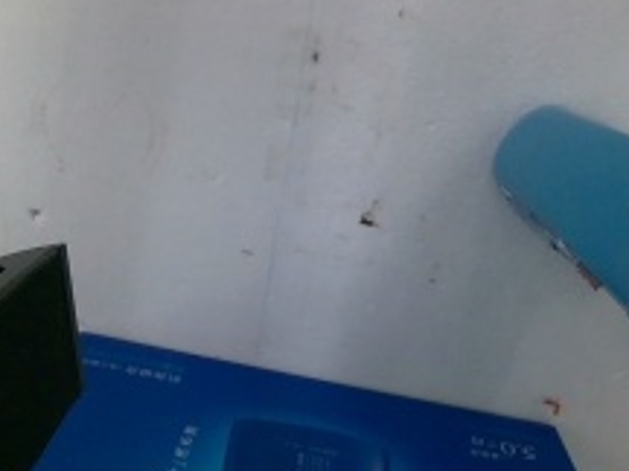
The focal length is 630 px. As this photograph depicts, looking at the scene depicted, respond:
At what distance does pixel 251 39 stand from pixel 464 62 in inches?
3.56

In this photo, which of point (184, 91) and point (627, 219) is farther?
point (184, 91)

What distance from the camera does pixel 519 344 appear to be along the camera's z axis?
0.308 m

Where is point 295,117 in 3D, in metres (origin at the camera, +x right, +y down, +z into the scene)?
(-0.008, -0.052, 0.280)

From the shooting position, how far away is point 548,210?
0.203m

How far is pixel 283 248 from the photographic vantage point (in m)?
0.299

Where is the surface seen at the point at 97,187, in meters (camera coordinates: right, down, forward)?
(-0.101, -0.022, 0.295)

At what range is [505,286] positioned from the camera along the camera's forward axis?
0.299 meters

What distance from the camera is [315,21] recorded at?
0.267m

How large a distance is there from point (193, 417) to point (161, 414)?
14 mm

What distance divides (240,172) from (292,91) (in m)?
0.044

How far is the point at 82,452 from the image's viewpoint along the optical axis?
236 mm

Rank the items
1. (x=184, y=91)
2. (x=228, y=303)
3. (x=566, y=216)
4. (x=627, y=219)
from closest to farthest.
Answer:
(x=627, y=219)
(x=566, y=216)
(x=184, y=91)
(x=228, y=303)

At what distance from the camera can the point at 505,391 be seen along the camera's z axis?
1.037 feet

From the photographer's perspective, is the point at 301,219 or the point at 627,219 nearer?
the point at 627,219

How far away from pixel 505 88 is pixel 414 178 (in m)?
0.054

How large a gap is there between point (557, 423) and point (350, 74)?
0.669 ft

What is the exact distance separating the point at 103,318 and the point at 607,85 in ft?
0.843

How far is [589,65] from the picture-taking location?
0.872ft

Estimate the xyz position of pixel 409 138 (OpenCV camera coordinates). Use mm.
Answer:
(42, -43, 280)

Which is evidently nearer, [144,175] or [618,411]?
[144,175]

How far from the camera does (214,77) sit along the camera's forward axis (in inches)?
10.88

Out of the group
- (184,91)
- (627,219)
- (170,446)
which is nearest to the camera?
(627,219)
